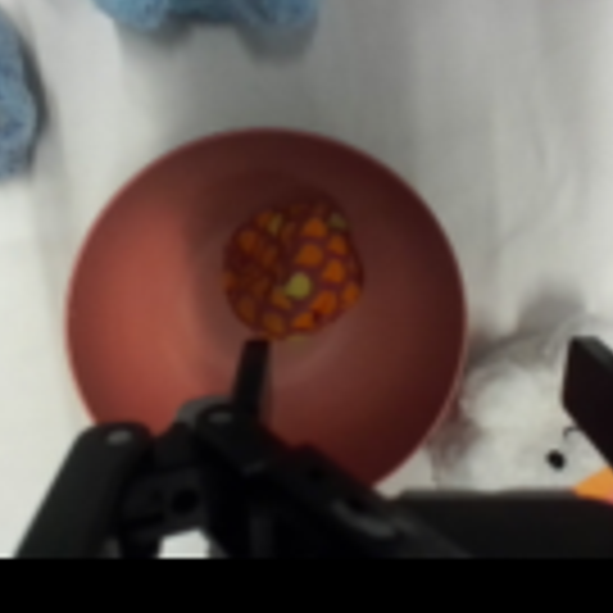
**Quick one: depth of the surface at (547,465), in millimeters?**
About 263 millimeters.

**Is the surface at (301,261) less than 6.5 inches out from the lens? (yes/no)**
No

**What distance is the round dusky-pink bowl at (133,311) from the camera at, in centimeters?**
Roughly 27.7 centimeters from the viewpoint.

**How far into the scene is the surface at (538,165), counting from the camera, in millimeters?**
291 millimeters, roughly.

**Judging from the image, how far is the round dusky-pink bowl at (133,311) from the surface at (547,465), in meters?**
Looks like 0.214 meters.

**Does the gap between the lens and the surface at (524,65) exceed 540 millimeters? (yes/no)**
No

